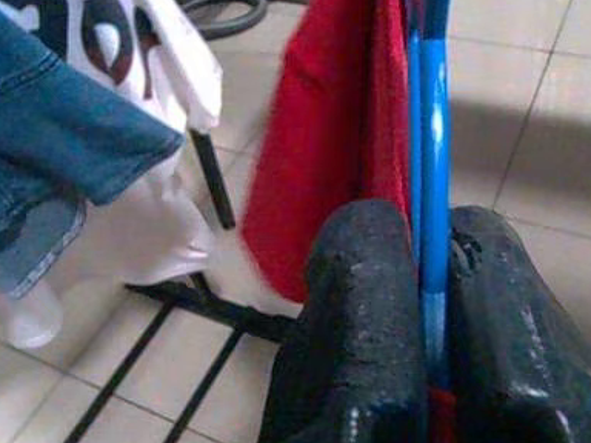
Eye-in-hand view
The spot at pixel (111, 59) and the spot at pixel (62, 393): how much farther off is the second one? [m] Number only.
0.428

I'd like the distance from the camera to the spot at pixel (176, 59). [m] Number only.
0.621

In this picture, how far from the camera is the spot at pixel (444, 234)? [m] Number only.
0.077

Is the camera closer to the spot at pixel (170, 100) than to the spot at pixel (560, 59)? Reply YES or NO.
YES

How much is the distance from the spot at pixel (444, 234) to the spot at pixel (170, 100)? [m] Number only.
0.612

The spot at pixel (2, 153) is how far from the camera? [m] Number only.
0.498

